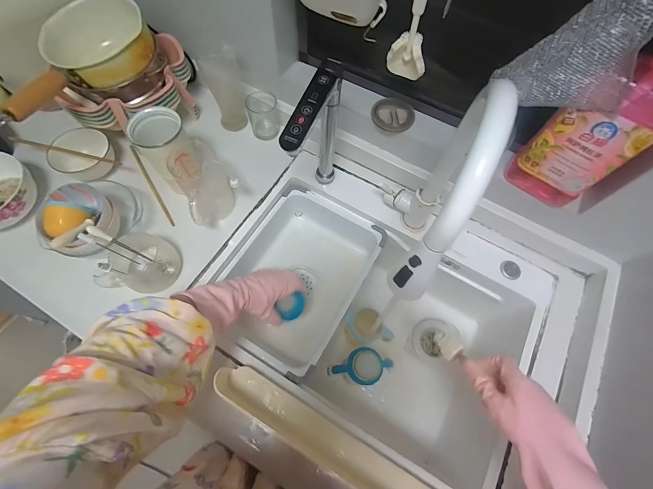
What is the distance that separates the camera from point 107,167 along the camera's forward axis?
638 millimetres

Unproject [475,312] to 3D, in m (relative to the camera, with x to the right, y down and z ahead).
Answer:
(0.383, 0.176, 0.797)

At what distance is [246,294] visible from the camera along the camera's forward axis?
1.603 feet

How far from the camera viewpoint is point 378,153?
0.654 metres

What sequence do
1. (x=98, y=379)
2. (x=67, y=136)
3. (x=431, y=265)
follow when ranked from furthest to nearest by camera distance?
1. (x=67, y=136)
2. (x=431, y=265)
3. (x=98, y=379)

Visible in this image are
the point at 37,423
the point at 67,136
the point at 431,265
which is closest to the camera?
the point at 37,423

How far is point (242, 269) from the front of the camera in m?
0.650

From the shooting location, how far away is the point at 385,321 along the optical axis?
2.496ft

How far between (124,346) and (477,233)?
0.630 m

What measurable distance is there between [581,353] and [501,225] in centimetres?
26.5

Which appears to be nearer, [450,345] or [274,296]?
[450,345]

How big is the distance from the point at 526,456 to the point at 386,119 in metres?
0.542

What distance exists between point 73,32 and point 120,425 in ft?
2.333

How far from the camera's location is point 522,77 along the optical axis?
0.424 m

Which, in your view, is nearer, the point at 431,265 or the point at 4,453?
the point at 4,453

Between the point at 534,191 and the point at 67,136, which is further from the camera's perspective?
the point at 67,136

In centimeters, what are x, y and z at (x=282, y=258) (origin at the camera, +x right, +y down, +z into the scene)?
(-10.8, 3.4, 75.5)

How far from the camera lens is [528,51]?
431 mm

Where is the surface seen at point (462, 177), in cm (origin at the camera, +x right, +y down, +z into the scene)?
(12.2, -6.0, 27.8)

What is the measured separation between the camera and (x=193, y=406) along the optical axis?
486 mm

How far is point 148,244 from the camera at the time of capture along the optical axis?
1.790 feet

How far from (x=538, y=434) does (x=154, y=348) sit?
41.3cm

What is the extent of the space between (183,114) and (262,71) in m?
0.224
